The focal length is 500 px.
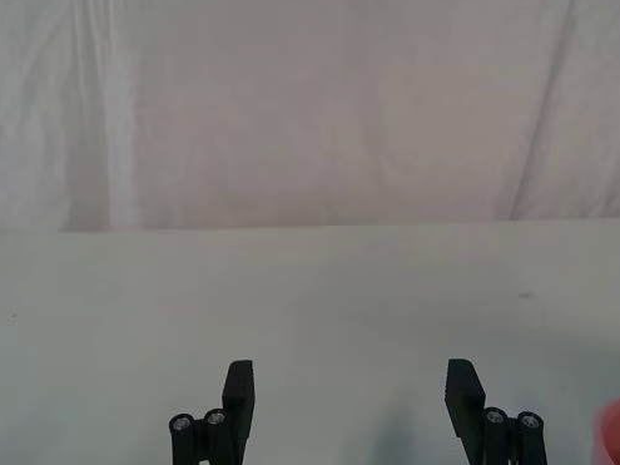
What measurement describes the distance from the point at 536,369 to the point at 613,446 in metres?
0.124

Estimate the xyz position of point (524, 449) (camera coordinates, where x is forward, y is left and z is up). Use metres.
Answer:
(0.139, -0.060, -0.060)

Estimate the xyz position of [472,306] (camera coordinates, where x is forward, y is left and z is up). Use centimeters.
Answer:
(44.1, -14.5, -6.5)

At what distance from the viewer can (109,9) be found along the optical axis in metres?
0.489

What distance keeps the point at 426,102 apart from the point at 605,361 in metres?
0.329

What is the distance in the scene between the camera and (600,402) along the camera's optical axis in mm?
345

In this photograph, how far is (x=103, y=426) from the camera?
0.328m

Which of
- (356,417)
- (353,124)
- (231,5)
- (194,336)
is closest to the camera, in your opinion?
(356,417)

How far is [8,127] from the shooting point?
0.538 metres

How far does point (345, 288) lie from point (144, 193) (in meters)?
0.280

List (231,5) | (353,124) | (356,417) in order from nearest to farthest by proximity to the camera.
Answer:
(356,417), (231,5), (353,124)

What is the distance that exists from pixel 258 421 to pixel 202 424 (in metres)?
0.191

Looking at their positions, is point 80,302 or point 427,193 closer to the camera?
point 80,302

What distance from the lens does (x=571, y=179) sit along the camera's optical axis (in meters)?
0.646

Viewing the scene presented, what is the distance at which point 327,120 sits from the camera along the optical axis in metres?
0.570

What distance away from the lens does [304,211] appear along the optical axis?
0.628m

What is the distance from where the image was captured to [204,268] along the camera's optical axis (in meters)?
0.494

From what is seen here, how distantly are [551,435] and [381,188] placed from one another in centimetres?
36.2

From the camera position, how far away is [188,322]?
42.1cm

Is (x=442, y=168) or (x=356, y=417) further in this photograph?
(x=442, y=168)

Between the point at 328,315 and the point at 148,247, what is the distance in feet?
0.715

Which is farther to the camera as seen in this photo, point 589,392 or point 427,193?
point 427,193

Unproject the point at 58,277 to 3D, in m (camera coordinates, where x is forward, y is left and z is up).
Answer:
(0.477, 0.238, -0.042)
